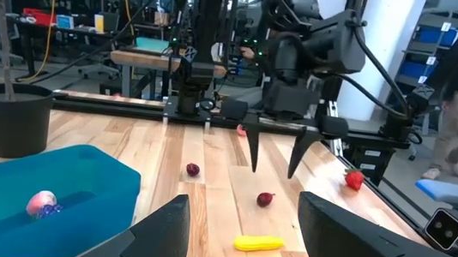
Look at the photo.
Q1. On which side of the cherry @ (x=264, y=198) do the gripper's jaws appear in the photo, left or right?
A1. left

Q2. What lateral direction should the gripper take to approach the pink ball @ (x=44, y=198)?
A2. left

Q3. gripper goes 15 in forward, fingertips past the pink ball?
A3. Yep

